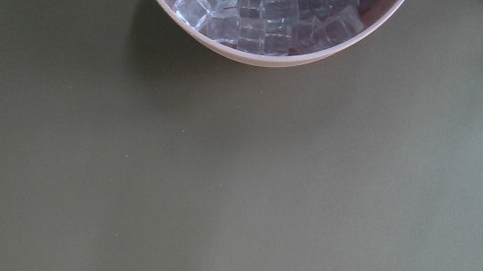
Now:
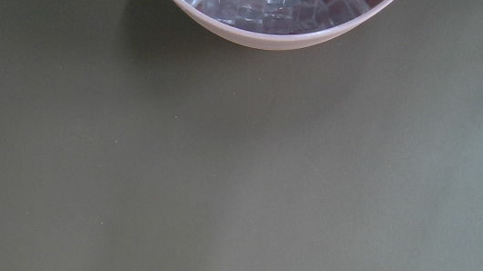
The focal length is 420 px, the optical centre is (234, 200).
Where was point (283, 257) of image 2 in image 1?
[290, 260]
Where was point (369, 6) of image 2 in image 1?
[364, 25]
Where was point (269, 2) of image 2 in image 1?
[269, 22]
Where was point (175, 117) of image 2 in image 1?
[182, 131]
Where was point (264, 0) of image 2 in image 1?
[264, 20]
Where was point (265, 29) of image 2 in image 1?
[265, 48]
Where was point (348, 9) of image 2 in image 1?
[343, 28]
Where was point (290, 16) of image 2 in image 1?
[289, 35]
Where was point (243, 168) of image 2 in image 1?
[249, 177]
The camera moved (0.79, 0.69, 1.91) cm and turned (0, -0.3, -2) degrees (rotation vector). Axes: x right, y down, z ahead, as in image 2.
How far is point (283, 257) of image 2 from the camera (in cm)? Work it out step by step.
In image 1: (290, 260)
Lens distortion: small
With the camera's turn undone = (290, 260) rotated by (0, 0.3, 2) degrees = (290, 262)
Shift in x = 290 - 283 = 7 px, too small to triangulate
Depth ~ 35.1 cm
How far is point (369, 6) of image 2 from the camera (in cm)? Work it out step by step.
In image 1: (364, 25)
Lens distortion: small
With the camera's turn undone = (364, 25) rotated by (0, 0.3, 2) degrees = (372, 29)
Shift in y = 29 - 6 = 23 px
Pixels from centre = 29 - 200 = -171 px
Depth = (focal length * move down - pixels from centre * move ahead) / shift = (420 * 0.69 - (-171) * 1.91) / 23 = (289.8 - (-326.61)) / 23 = 616.41 / 23 = 26.8 cm
